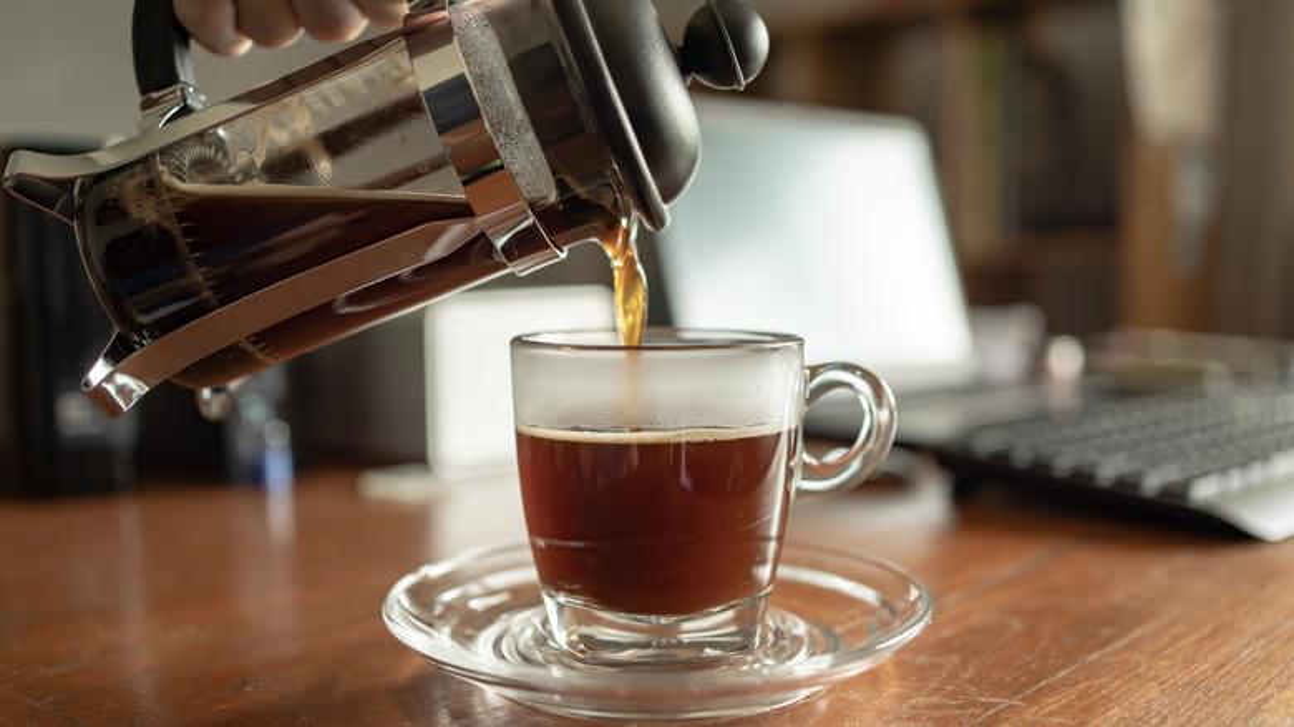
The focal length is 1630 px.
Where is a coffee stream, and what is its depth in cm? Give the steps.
Location: (627, 281)
Endpoints: (622, 226), (632, 344)
Apparent size = √((632 - 622)² + (344 - 226)²) = 118 px
Actual size ≈ 3.3 cm
Distance from the camera = focal length · actual size / apparent size = 1630 · 3.3 / 118 = 45.6 cm
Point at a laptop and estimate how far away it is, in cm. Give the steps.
Location: (825, 253)
Endpoints: (695, 100), (984, 412)
Apparent size = √((984 - 695)² + (412 - 100)²) = 425 px
Actual size ≈ 22.1 cm
Distance from the camera = focal length · actual size / apparent size = 1630 · 22.1 / 425 = 84.8 cm
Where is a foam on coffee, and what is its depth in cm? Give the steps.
Location: (656, 435)
Endpoints: (520, 432), (788, 429)
Apparent size = √((788 - 520)² + (432 - 429)²) = 268 px
Actual size ≈ 7.1 cm
Distance from the camera = focal length · actual size / apparent size = 1630 · 7.1 / 268 = 43.2 cm
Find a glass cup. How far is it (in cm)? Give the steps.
Location: (671, 482)
Endpoints: (548, 621), (803, 342)
Apparent size = √((803 - 548)² + (621 - 342)²) = 378 px
Actual size ≈ 10.1 cm
Distance from the camera = focal length · actual size / apparent size = 1630 · 10.1 / 378 = 43.6 cm
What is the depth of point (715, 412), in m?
0.432
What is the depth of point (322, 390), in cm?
77.2
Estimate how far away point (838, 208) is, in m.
0.868
